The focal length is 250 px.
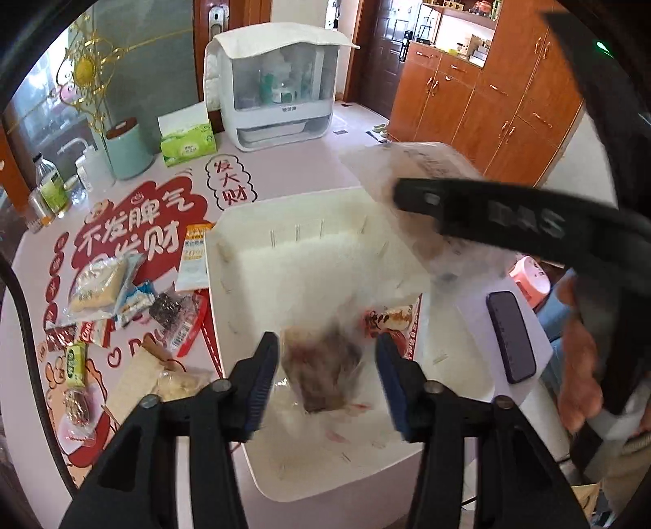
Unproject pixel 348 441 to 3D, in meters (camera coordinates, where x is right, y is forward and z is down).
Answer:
(0.027, 0.232, 0.183)

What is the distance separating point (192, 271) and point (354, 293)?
221 mm

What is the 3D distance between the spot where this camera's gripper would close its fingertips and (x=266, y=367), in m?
0.044

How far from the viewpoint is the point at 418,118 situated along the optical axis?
1632 millimetres

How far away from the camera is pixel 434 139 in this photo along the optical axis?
160.4cm

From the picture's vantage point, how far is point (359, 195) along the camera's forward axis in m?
0.337

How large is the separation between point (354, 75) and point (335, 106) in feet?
1.720

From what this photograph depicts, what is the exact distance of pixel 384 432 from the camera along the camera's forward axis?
240 millimetres

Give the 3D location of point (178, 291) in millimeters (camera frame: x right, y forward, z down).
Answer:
(-193, 292, 20)

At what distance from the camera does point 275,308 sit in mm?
312

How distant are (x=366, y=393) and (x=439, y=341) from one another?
4.20 inches

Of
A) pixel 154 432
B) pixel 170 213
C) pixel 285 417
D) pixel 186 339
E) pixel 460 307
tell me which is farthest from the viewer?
pixel 170 213

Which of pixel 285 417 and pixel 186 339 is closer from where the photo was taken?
pixel 285 417

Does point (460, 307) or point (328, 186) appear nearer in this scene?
point (460, 307)

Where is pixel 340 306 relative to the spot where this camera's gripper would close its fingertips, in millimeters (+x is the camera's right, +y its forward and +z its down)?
(22, 193, 5)

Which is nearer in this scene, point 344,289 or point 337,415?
point 337,415

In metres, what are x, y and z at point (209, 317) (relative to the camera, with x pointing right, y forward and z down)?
(-0.147, 0.295, 0.054)

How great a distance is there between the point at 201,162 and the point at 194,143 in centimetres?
4.9

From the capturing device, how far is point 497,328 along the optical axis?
1.046 ft

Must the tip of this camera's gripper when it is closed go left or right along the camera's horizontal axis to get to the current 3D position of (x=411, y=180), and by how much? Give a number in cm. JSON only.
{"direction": "right", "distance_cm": 4.6}

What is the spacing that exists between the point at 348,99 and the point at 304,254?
10.553 feet

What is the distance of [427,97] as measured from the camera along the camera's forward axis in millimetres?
1442

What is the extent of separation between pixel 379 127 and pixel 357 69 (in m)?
1.039

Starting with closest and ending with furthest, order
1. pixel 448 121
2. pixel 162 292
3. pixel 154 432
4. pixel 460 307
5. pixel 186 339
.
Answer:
pixel 154 432 < pixel 186 339 < pixel 162 292 < pixel 460 307 < pixel 448 121

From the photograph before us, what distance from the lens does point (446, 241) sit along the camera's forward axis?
0.103 metres

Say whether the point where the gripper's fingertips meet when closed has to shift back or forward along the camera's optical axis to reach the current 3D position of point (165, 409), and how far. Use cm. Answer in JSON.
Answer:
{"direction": "back", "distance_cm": 6.8}

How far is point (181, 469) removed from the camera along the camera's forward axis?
0.187m
